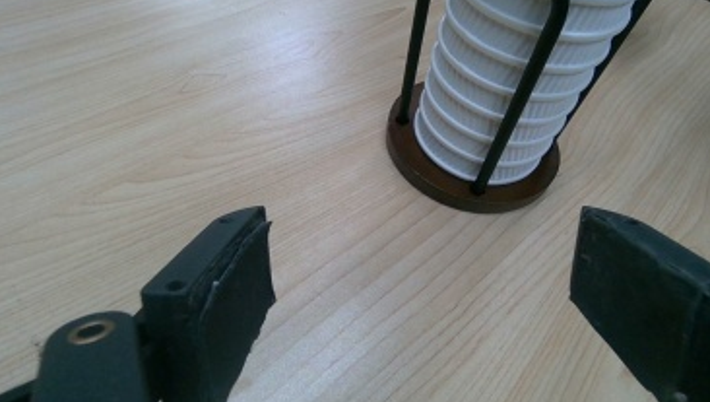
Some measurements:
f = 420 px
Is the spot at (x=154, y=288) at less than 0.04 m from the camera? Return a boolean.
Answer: false
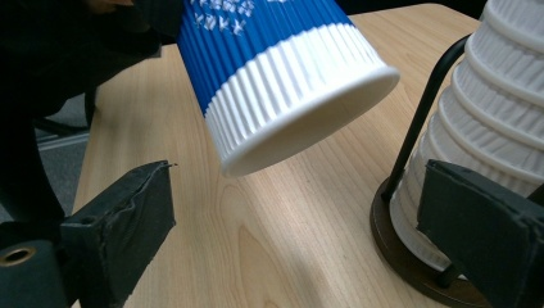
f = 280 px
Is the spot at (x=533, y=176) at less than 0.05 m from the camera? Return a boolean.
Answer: false
